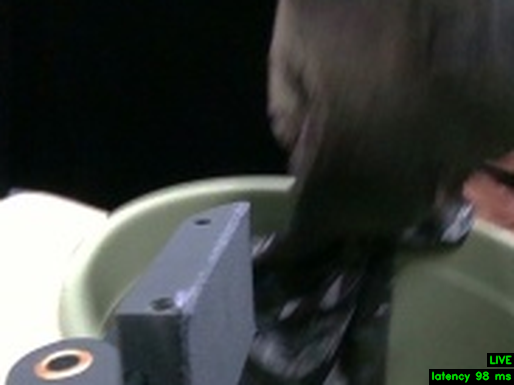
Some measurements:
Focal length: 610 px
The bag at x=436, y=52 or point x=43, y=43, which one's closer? The bag at x=436, y=52
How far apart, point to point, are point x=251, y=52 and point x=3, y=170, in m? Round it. 0.8 metres
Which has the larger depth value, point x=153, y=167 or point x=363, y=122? Point x=153, y=167
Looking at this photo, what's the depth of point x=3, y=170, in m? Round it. 1.8 metres
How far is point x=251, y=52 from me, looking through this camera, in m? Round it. 1.5 metres
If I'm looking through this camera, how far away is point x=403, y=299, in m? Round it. 0.3 metres
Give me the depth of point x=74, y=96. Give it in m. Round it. 1.7 metres
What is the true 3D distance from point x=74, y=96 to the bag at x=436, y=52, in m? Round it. 1.7 metres
